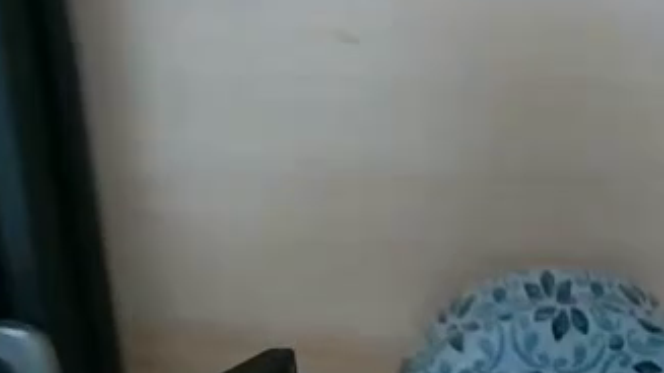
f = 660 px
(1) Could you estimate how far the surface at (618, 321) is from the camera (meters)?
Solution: The depth is 0.089m.
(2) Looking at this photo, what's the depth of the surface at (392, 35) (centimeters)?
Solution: 12.5cm from the camera.
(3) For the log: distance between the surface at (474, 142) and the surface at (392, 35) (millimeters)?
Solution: That's roughly 25mm.
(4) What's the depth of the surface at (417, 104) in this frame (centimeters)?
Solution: Estimated at 12.6cm.
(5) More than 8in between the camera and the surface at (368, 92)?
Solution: No
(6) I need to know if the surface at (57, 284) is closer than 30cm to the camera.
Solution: Yes
